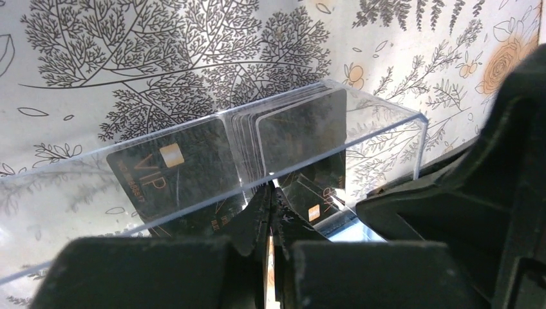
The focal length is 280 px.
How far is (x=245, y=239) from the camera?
0.08 metres

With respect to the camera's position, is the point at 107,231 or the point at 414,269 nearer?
the point at 414,269

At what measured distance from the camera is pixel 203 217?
0.535 feet

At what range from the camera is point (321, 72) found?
0.16 meters

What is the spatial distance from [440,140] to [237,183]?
201 mm

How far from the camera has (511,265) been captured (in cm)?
7.5

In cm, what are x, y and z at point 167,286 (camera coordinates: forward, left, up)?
(3.0, 1.2, -1.4)

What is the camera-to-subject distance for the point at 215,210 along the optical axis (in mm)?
164

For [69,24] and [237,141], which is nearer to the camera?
[69,24]

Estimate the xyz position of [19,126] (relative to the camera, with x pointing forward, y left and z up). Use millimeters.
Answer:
(108, 101, 12)

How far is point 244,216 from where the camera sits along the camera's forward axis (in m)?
0.10

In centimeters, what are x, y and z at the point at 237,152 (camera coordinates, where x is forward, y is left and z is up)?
(13.4, 1.8, 0.3)

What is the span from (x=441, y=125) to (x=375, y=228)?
5.34 inches

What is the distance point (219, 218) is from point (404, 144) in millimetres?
154

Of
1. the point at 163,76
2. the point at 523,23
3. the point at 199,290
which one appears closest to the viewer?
the point at 199,290

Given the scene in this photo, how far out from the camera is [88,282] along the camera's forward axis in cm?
3.1

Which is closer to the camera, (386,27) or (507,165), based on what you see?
(507,165)

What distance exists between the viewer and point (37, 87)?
0.10m

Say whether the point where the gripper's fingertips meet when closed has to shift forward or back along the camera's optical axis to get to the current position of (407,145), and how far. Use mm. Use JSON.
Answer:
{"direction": "forward", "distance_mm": 75}

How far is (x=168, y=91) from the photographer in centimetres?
12.6

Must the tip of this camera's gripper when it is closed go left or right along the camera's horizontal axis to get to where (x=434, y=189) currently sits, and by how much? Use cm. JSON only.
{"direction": "right", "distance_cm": 5.6}

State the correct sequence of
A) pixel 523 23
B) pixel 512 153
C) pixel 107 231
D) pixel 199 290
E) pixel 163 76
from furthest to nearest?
pixel 523 23 > pixel 107 231 > pixel 163 76 > pixel 512 153 > pixel 199 290

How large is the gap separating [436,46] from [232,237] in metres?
0.19

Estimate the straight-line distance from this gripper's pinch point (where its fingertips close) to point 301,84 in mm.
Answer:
62

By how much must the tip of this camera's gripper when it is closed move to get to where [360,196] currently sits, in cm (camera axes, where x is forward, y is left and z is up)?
(8.1, -7.4, -1.3)

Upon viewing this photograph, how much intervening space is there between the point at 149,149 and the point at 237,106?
0.05 m
